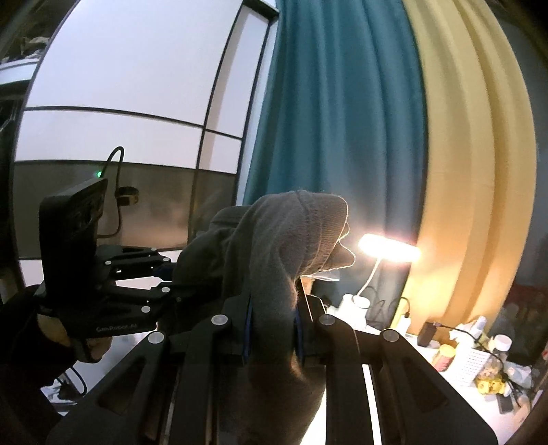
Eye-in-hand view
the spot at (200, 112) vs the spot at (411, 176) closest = The spot at (411, 176).
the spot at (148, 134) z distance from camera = 444 mm.
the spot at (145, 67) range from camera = 365 mm.
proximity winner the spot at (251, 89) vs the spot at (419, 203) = The spot at (419, 203).
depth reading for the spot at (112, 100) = 336 mm.
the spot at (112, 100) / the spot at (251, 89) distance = 495 mm.
